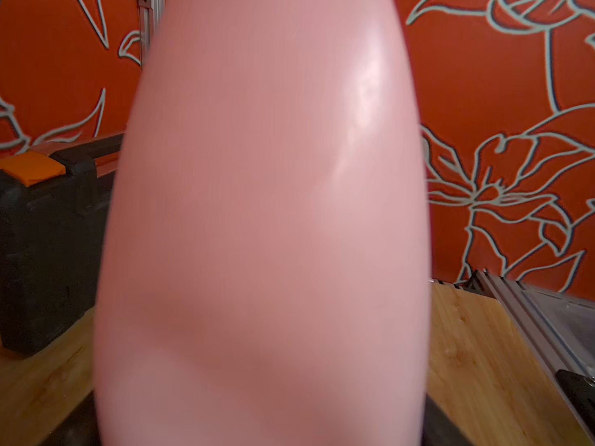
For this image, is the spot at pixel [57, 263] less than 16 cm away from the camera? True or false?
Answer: False.
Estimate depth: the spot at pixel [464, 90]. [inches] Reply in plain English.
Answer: The spot at pixel [464, 90] lies at roughly 19.0 in from the camera.
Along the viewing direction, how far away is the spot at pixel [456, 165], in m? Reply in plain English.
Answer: Relative to the camera, the spot at pixel [456, 165] sits at a depth of 0.537 m.
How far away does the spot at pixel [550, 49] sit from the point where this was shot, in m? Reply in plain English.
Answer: The camera sees the spot at pixel [550, 49] at a depth of 0.448 m.
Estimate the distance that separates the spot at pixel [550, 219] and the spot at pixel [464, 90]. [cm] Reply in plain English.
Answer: Straight-line distance, the spot at pixel [550, 219] to the spot at pixel [464, 90]: 27.7 cm.
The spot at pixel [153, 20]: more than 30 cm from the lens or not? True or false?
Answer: True.
